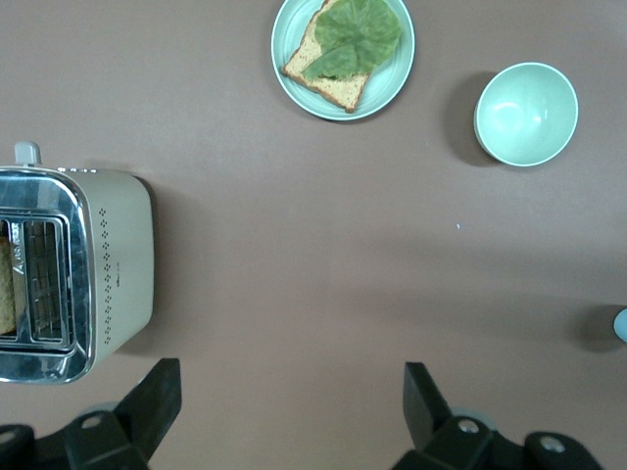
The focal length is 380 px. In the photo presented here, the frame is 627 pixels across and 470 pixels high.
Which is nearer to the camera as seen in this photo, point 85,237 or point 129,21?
point 85,237

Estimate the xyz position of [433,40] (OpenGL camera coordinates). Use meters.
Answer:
(0.168, 0.285, -0.541)

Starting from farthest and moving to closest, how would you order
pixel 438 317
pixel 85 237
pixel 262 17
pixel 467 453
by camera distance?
pixel 438 317 → pixel 262 17 → pixel 85 237 → pixel 467 453

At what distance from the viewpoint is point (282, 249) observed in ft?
1.94

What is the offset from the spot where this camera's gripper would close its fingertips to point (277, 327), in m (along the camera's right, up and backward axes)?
(-0.052, -0.080, -0.446)

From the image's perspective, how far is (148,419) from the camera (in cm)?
12.3

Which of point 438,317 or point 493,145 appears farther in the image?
point 438,317

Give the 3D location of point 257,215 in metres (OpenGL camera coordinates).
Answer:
(-0.091, 0.036, -0.583)

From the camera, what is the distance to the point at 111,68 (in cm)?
55.3

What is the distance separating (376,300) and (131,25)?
54.7 centimetres

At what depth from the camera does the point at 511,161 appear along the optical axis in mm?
531

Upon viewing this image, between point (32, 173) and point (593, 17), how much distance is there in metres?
0.75

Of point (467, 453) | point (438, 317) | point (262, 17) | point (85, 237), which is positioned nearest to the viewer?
point (467, 453)

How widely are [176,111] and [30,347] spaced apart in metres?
0.36

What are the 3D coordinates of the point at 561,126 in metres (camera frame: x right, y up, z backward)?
(0.336, 0.154, -0.516)

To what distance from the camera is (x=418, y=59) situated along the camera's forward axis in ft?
1.79

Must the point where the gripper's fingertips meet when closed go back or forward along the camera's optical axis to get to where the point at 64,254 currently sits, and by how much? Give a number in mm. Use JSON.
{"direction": "forward", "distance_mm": 250}

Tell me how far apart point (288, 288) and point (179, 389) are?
0.45 metres

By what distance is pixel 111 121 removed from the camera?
0.56m

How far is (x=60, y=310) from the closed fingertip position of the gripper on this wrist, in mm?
393

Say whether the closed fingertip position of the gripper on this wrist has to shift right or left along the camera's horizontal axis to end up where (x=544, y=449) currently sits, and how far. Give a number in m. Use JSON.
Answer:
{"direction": "right", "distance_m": 0.067}

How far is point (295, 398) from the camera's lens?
62.8cm

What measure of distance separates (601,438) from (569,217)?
37.8 cm

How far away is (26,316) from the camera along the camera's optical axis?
0.43 m

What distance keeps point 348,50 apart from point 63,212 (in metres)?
0.40

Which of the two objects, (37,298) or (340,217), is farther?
(340,217)

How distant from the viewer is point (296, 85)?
1.779 ft
